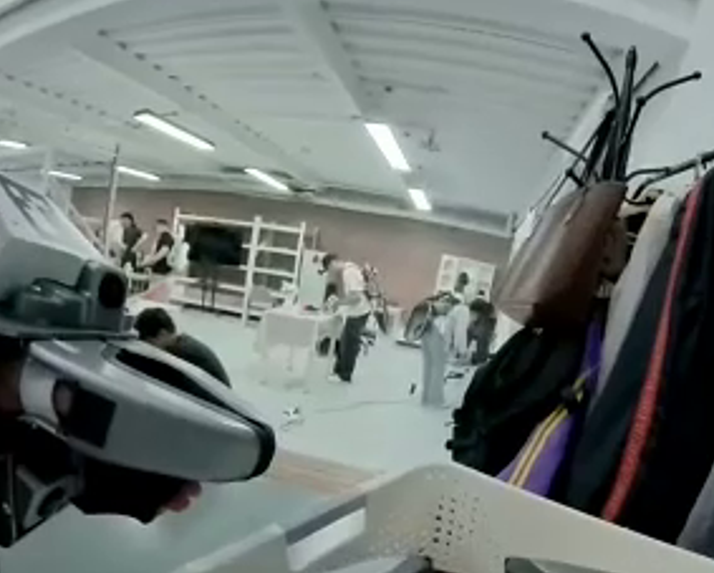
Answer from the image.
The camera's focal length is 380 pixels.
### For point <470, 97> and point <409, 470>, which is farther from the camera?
point <470, 97>

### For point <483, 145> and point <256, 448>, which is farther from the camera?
point <483, 145>

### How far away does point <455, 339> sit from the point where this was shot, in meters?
3.71 metres

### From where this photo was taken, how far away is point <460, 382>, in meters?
3.77 metres

